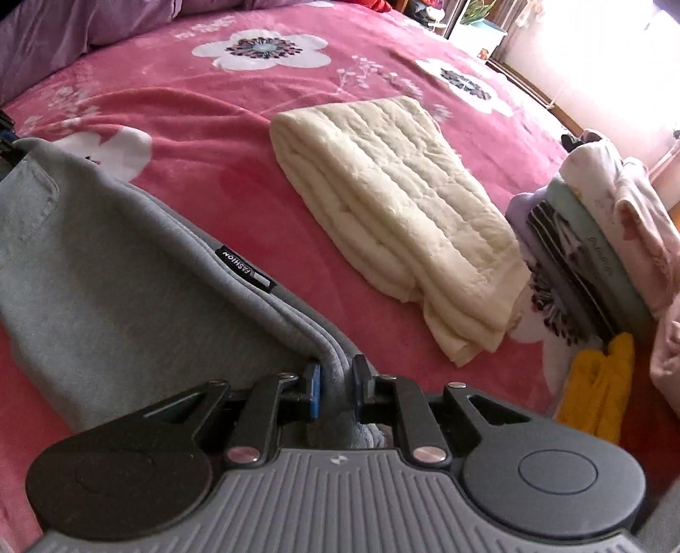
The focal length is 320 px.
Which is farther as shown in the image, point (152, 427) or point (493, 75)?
point (493, 75)

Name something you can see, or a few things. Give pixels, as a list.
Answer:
- purple duvet (63, 30)

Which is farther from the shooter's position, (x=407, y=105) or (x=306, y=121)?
(x=407, y=105)

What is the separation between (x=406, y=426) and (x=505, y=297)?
0.571 feet

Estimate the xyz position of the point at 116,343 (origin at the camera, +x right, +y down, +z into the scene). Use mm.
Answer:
(-115, 28, 131)

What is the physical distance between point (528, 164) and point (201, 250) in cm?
47.3

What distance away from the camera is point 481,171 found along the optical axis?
1.141 ft

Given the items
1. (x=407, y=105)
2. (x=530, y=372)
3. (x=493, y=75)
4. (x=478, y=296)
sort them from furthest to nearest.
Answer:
(x=493, y=75)
(x=407, y=105)
(x=530, y=372)
(x=478, y=296)

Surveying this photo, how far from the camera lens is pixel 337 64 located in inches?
15.76

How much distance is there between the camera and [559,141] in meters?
0.55

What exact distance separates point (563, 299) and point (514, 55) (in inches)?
118.57

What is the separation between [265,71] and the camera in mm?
349

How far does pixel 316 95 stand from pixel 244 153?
0.14m

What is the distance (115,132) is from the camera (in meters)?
0.25

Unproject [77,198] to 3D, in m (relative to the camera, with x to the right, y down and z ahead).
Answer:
(-0.179, -0.062, 0.154)

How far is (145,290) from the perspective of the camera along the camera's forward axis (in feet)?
0.47

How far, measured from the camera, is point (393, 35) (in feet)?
1.80

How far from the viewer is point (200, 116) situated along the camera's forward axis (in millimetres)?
275
